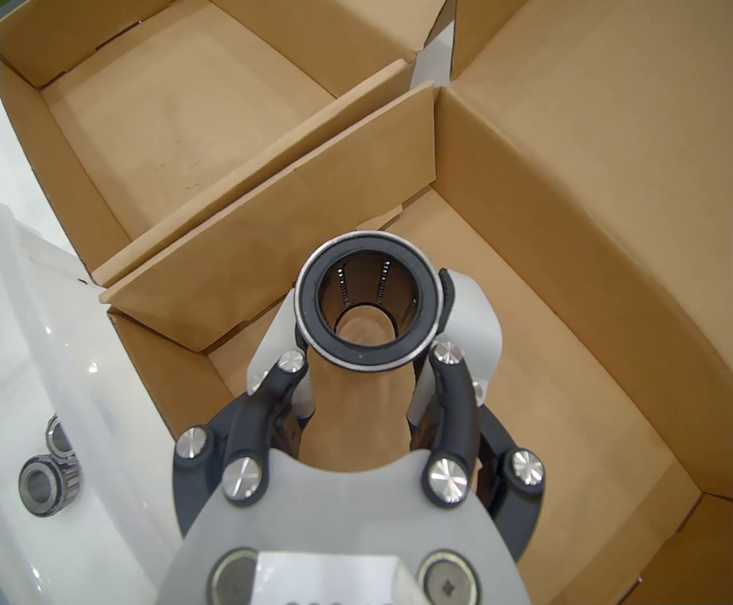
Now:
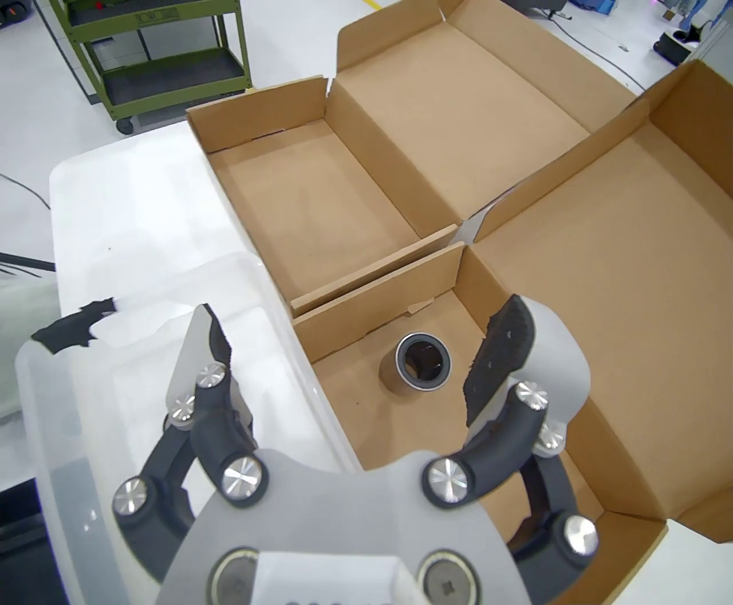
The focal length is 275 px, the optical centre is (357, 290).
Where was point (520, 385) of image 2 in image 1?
moved
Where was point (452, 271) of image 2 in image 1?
[422, 148]
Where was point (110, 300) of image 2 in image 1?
out of view
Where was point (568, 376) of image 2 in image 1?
moved
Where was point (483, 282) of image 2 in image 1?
[477, 153]
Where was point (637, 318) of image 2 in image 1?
out of view
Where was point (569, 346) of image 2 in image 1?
moved
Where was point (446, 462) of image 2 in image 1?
on the gripper
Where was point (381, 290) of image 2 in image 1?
[273, 209]
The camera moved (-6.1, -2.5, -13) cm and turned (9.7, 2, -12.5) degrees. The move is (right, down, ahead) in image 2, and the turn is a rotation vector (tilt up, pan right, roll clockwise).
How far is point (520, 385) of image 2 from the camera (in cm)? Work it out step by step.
In image 1: it moved, so can't triangulate
Depth by eye ≈ 7.7 cm
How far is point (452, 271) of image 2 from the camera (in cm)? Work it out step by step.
In image 1: (422, 148)
Lens distortion: small
With the camera's turn undone = (422, 148) rotated by (-9.7, -2, 12.5) degrees = (430, 218)
Disparity in y = 218 - 271 = -53 px
Pixels from centre = 218 - 290 = -72 px
Depth = (focal length × move down - pixels from centre × move ahead) / disparity = (275 × (-2.5) - (-72) × (-13)) / (-53) = (-687.5 - 936) / (-53) = -1623.5 / (-53) = 30.6 cm
